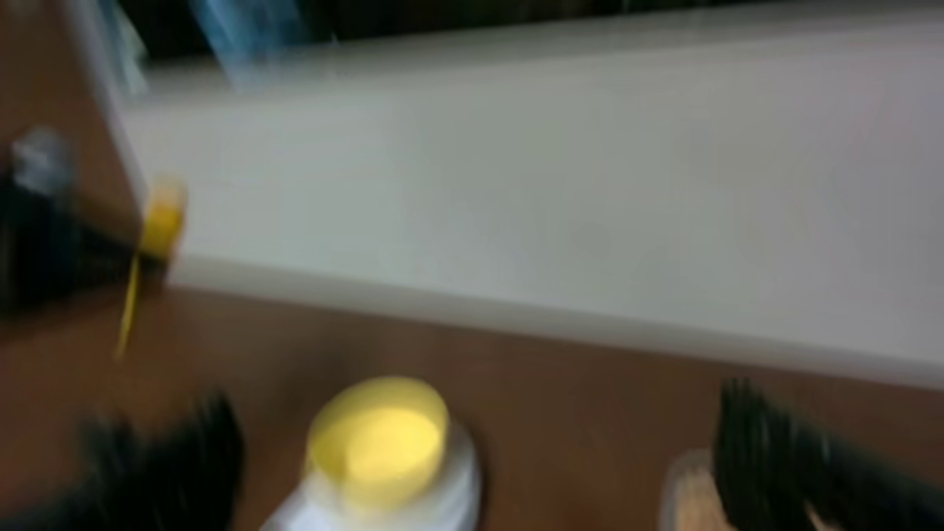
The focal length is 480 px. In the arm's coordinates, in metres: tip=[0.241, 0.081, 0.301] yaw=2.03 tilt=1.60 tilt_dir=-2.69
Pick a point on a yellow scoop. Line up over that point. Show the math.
Yellow scoop: pixel (381, 425)
Going straight down, the gripper lands: below the picture
Gap right in the picture ≈ -0.109 m
Gap up in the picture ≈ 0.279 m
Picture right, in the arm's axes = (cos(yaw), sin(yaw)) = (cos(2.03), sin(2.03)) = (-0.443, 0.896)
Picture up, in the arm's axes = (-sin(yaw), cos(yaw)) = (-0.896, -0.443)
Move = gap right × picture right + gap up × picture up = -0.109 × (-0.443, 0.896) + 0.279 × (-0.896, -0.443) = (-0.202, -0.221) m
New position = tip + move = (0.241, 0.081) + (-0.202, -0.221) = (0.039, -0.140) m
Distance to move = √((-0.202)² + (-0.221)²) = 0.299 m
Lined up to begin with (within 0.02 m)? 0.299 ≥ 0.02, so no
